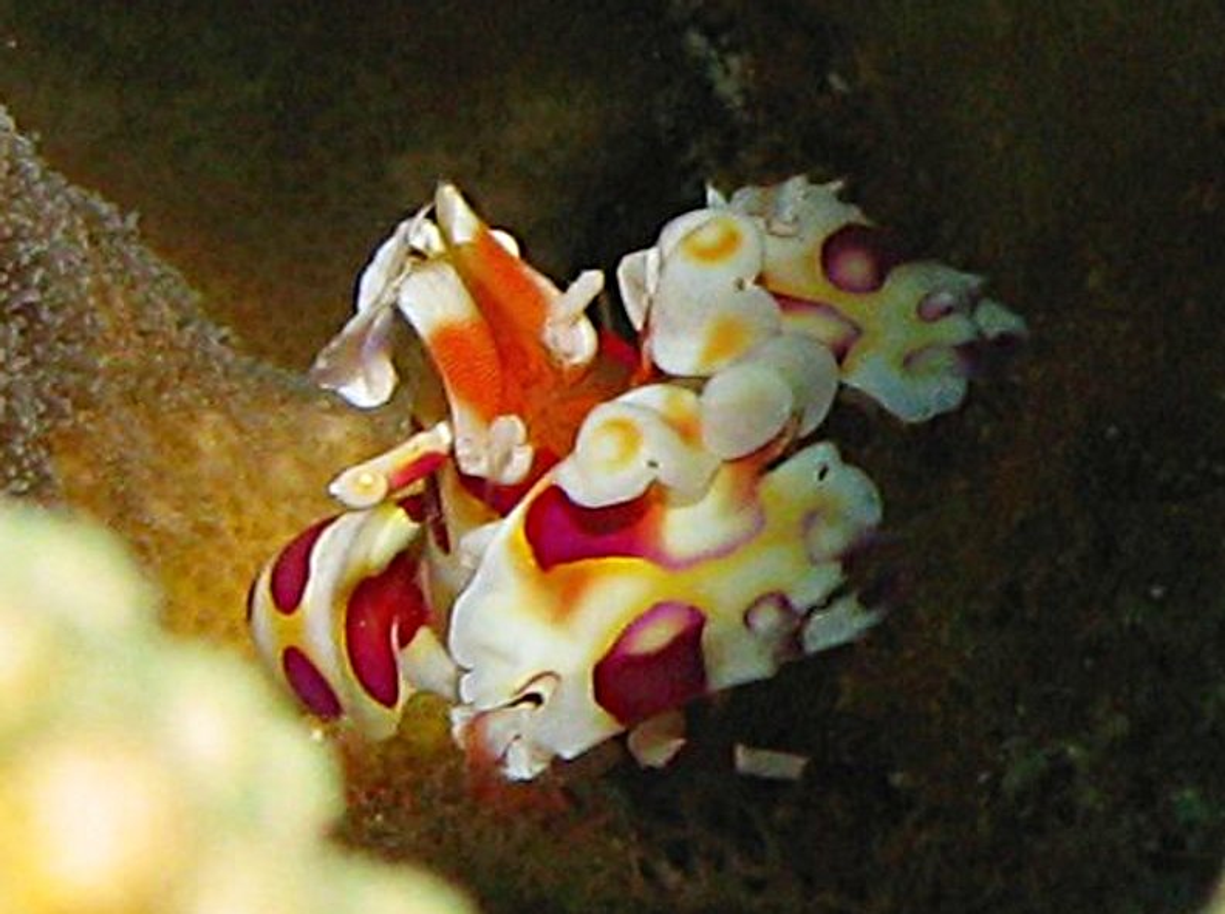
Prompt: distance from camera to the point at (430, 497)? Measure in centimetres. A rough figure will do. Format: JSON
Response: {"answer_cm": 15}

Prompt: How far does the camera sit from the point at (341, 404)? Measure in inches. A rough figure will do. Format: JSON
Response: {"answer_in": 6}

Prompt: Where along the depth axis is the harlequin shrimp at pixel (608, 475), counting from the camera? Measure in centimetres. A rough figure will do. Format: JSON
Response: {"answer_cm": 14}

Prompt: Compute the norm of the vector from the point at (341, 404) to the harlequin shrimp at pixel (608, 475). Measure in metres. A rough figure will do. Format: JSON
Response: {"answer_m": 0.02}

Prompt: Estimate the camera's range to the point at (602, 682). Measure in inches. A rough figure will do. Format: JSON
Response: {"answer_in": 6}

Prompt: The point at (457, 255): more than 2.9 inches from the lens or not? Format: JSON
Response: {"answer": true}

